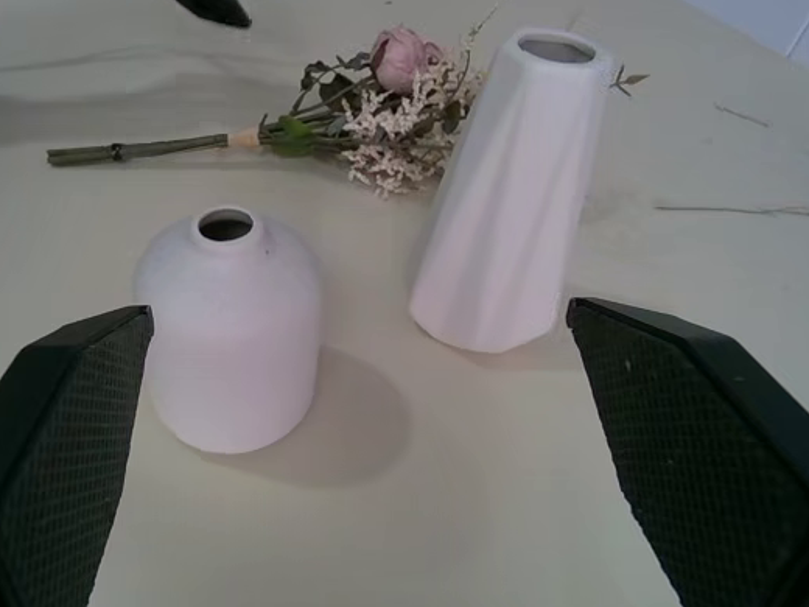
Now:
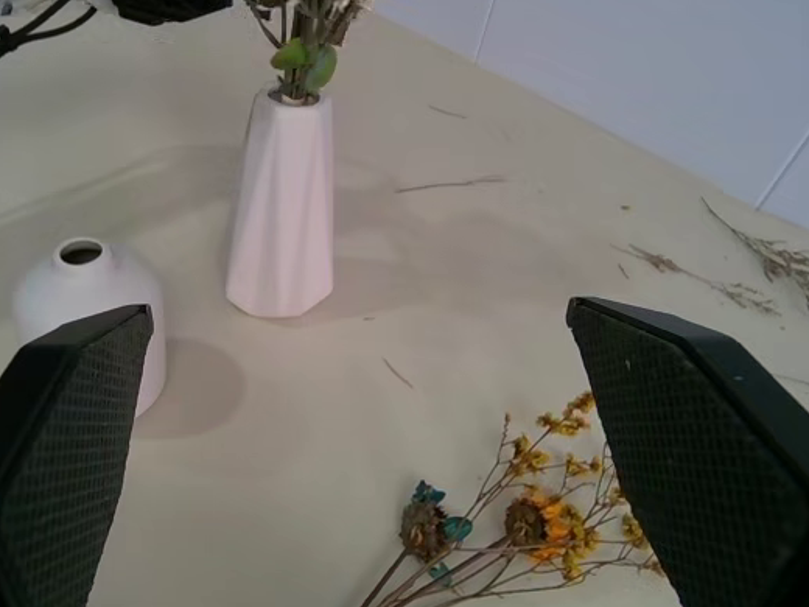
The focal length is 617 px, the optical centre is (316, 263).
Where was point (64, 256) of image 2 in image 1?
[204, 226]
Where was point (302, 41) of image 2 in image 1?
moved
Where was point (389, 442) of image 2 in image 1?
[605, 576]
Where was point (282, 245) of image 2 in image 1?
[497, 257]
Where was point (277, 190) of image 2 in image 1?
[505, 181]
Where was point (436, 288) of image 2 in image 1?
hidden
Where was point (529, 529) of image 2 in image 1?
out of view
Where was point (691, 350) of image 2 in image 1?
on the gripper
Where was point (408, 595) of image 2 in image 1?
out of view
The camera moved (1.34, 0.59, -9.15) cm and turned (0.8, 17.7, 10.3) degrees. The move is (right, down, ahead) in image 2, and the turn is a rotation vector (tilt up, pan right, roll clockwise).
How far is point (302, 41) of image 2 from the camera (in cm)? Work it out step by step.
Match in image 1: it moved, so can't triangulate
Depth ≈ 32.1 cm
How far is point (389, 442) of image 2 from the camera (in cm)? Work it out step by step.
Match in image 1: (605, 576)
Lens distortion: small
Corrected for the turn = (605, 576) rotated by (-0.8, -17.7, -10.3) degrees = (444, 520)
Parallax in y = 520 - 442 = 78 px
Pixels from centre = 520 - 263 = 257 px
Depth = (focal length · move down - pixels from centre · move ahead) / parallax = (617 · 0.59 - 257 · (-9.15)) / 78 = (364.03 - (-2351.55)) / 78 = 2715.58 / 78 = 34.8 cm
